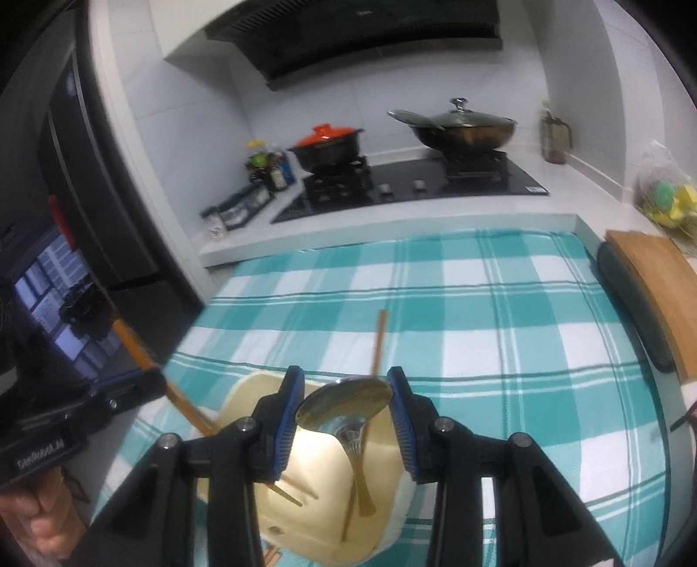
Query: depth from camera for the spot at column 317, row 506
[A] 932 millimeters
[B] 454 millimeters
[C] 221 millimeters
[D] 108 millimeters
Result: C
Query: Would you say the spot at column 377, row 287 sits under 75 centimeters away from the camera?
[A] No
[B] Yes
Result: B
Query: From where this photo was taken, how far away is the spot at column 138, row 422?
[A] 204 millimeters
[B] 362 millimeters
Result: B
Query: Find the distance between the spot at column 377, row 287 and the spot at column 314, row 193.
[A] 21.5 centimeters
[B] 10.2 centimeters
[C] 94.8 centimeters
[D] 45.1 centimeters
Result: D
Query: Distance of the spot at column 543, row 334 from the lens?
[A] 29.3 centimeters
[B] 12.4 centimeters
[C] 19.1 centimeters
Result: A
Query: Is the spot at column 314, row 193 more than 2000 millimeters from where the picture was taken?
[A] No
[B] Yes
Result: A
